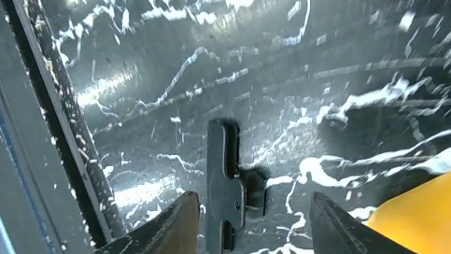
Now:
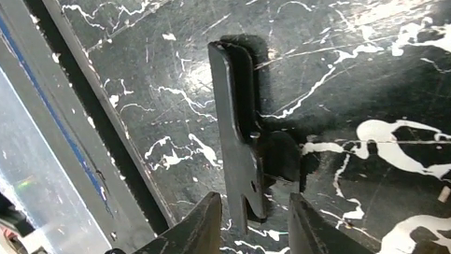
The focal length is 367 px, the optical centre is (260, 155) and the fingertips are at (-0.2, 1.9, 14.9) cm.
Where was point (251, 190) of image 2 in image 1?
[235, 210]
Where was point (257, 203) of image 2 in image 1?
[239, 219]
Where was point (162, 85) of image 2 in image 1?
[160, 153]
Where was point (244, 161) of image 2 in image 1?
[230, 191]
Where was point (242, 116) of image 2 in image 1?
[228, 163]
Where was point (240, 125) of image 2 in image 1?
[227, 169]
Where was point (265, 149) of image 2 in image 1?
[245, 182]
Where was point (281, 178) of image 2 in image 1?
[251, 206]
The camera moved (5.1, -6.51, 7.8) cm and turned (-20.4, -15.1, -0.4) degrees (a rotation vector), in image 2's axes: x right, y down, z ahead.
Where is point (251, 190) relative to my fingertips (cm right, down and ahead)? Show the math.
In image 1: (235, 210)
Lens distortion: small
With the camera's turn undone = (235, 210) rotated by (20.4, 15.1, 0.4) degrees = (334, 77)
Disparity in y = 77 - 190 = -113 px
Pixels from centre = 77 - 155 = -78 px
Depth = (focal length × move down - pixels from centre × move ahead) / disparity = (367 × (-6.51) - (-78) × 7.8) / (-113) = (-2389.17 - (-608.4)) / (-113) = -1780.77 / (-113) = 15.8 cm
Right of the camera = (x - centre x) × depth / focal length = (251 - 260) × 15.8 / 367 = -0.4 cm
Down from the camera = (y - centre y) × depth / focal length = (190 - 155) × 15.8 / 367 = 1.5 cm
From the fingertips = (right, down, depth) - fingertips = (-0.4, 1.5, 15.8) - (-0.2, 1.9, 14.9) = (-0.2, -0.4, 0.9) cm
Between the fingers? maybe
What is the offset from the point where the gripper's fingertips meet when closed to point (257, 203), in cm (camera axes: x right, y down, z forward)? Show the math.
In image 1: (239, 219)
Lens distortion: small
With the camera's turn undone = (239, 219) rotated by (20.4, 15.1, 0.4) degrees = (338, 86)
Disparity in y = 86 - 203 = -117 px
Pixels from centre = 86 - 155 = -69 px
Depth = (focal length × move down - pixels from centre × move ahead) / disparity = (367 × (-6.51) - (-69) × 7.8) / (-117) = (-2389.17 - (-538.2)) / (-117) = -1850.97 / (-117) = 15.8 cm
Right of the camera = (x - centre x) × depth / focal length = (257 - 260) × 15.8 / 367 = -0.1 cm
Down from the camera = (y - centre y) × depth / focal length = (203 - 155) × 15.8 / 367 = 2.1 cm
From the fingertips = (right, down, depth) - fingertips = (-0.1, 2.1, 15.8) - (-0.2, 1.9, 14.9) = (0.1, 0.2, 0.9) cm
Between the fingers? yes
